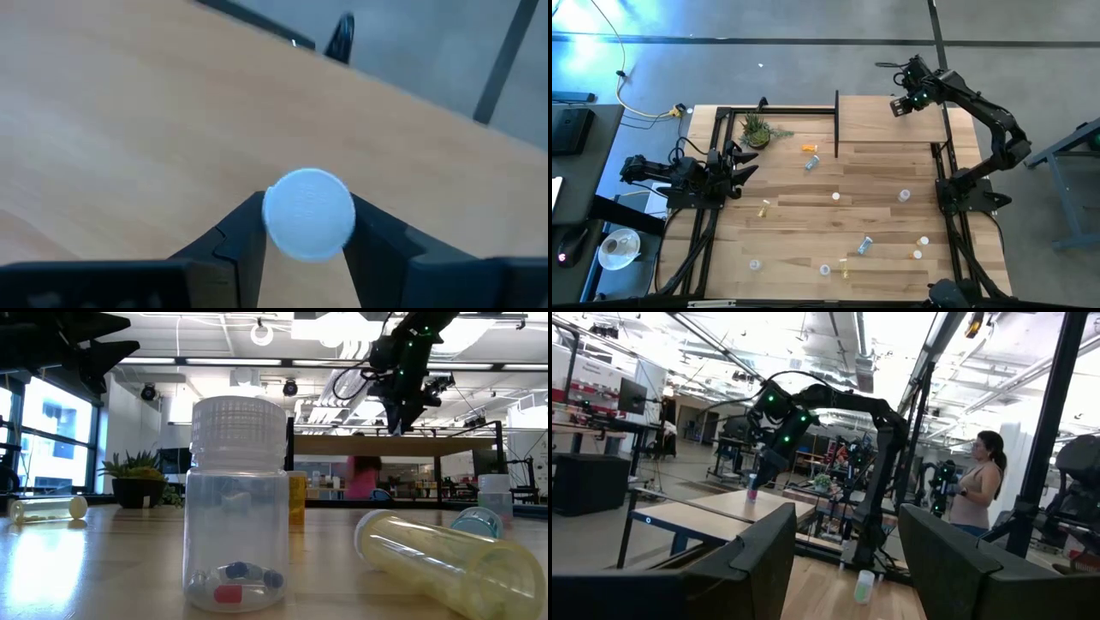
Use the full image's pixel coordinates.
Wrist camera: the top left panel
Query: Along the viewing direction, how far away is the white-capped bottle at x=308, y=214? Tell me briefly.
Result: Close to 8 centimetres.
